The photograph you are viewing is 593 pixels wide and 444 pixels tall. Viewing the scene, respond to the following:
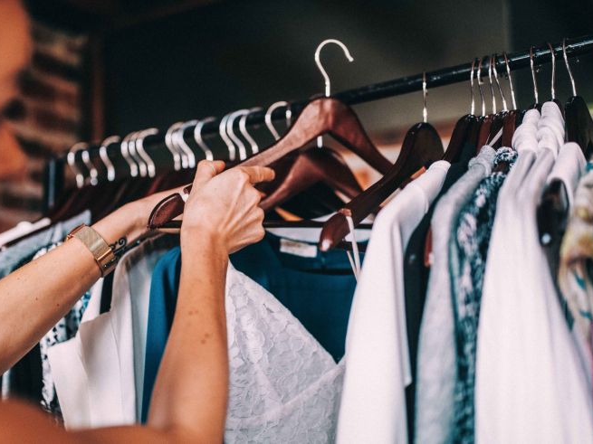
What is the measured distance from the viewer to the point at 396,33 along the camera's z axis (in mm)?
1569

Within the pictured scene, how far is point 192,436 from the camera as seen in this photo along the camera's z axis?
1.64ft

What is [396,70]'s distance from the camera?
158 centimetres

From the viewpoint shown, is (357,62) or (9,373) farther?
(357,62)

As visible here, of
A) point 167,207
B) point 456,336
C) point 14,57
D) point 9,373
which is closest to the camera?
point 456,336

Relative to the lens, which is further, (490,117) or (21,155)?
(21,155)

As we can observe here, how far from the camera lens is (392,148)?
154 centimetres

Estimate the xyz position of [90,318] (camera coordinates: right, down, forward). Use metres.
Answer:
(-0.28, 0.13, 0.82)

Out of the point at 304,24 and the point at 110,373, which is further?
the point at 304,24

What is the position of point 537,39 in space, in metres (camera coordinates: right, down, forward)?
(0.59, -0.45, 1.51)

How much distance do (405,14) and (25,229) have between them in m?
1.05

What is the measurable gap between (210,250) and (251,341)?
0.57 feet

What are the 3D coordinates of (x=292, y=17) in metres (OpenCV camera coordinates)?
(-0.01, -0.55, 1.65)

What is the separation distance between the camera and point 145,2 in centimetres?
176

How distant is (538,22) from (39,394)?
1.37 metres

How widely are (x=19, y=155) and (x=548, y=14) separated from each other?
139cm

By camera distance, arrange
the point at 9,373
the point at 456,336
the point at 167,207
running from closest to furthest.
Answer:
the point at 456,336 → the point at 167,207 → the point at 9,373

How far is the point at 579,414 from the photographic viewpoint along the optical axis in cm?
51

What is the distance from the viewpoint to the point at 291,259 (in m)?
0.98

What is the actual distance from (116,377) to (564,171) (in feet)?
1.99

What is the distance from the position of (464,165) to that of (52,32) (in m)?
1.38

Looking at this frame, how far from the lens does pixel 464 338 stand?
1.87ft

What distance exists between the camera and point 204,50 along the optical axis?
1.73 meters
